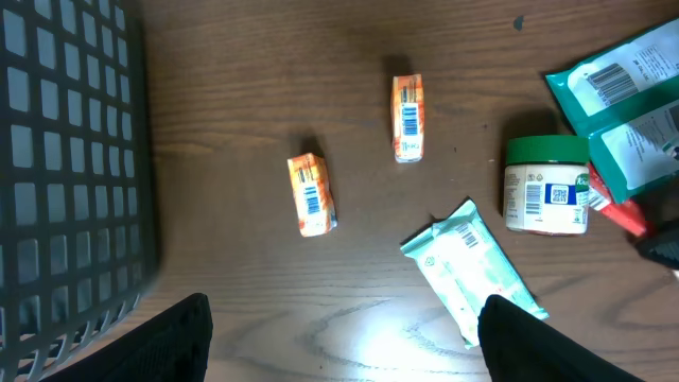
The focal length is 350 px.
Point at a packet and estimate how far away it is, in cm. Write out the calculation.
Pixel: (465, 266)
Opposite edges: (443, 301), (506, 259)
Size in the image = √((506 − 443)² + (301 − 259)²) = 76 px
True size ≈ 7.4 cm
Distance from the camera = focal length × true size ÷ size in the image = 350 × 7.4 ÷ 76 = 34.1 cm
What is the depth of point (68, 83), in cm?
25.8
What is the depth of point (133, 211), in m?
0.331
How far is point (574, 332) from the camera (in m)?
0.344
